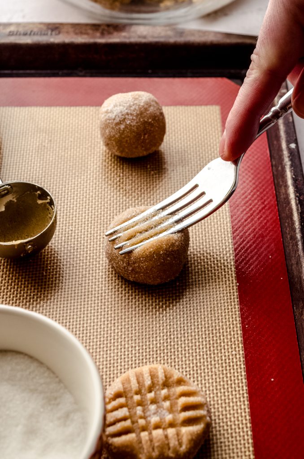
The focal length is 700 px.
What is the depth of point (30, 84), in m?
0.405
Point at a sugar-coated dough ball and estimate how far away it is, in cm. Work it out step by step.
Position in the image: (149, 254)
Edges: (105, 247), (184, 261)
Apparent span = √((184 − 105)² + (261 − 247)²) = 80 px
Real span ≈ 3.7 cm
Distance from the camera = focal length × real span / apparent span = 700 × 3.7 / 80 = 32.4 cm
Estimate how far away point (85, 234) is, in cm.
34.8
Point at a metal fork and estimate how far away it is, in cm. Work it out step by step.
Position in the image: (193, 193)
Edges: (119, 253), (291, 108)
Apparent span = √((291 − 119)² + (253 − 108)²) = 225 px
Real span ≈ 10.7 cm
Distance from the camera = focal length × real span / apparent span = 700 × 10.7 / 225 = 33.3 cm
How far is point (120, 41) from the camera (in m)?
0.405
